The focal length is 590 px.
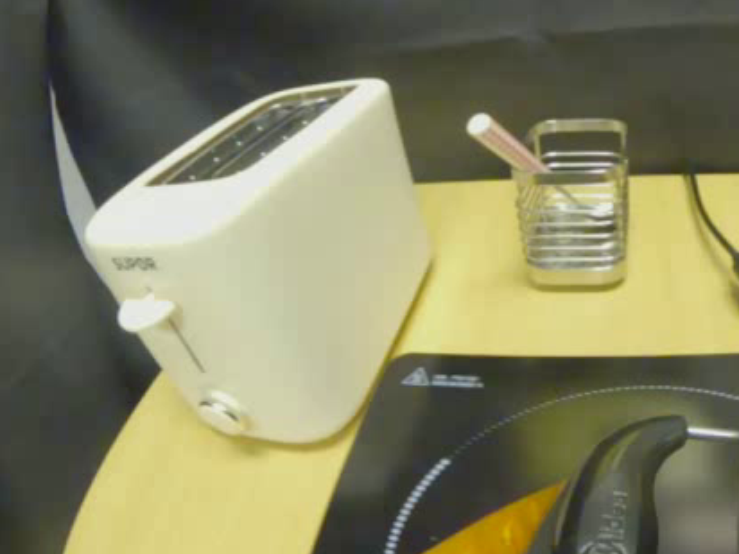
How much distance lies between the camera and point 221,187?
11.49 inches

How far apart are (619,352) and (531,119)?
0.318 m

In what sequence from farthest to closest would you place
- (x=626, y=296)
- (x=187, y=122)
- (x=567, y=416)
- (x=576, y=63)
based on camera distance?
(x=187, y=122), (x=576, y=63), (x=626, y=296), (x=567, y=416)

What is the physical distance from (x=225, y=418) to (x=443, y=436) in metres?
0.148

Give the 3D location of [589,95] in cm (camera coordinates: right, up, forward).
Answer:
(20.9, 20.8, 51.8)

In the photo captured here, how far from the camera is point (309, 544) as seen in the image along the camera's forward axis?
299 millimetres

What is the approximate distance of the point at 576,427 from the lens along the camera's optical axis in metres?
0.242

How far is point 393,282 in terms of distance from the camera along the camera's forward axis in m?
0.428

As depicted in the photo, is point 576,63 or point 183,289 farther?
point 576,63

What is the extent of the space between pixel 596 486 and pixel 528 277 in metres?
0.346

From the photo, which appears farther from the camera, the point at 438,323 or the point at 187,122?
the point at 187,122

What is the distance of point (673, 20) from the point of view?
1.446ft

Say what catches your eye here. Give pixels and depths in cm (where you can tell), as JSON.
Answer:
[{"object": "white toaster", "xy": [268, 257], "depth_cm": 29.6}, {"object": "black induction cooktop", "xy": [474, 427], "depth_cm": 26.7}, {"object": "wire holder", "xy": [576, 203]}]

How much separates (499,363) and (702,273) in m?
0.210

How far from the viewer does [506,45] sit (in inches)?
20.43

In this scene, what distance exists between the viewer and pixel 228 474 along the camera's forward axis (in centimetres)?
36.3

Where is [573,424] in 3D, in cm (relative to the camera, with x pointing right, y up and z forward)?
(8.9, -7.8, 24.5)

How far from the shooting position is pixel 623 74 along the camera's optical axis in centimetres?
49.2
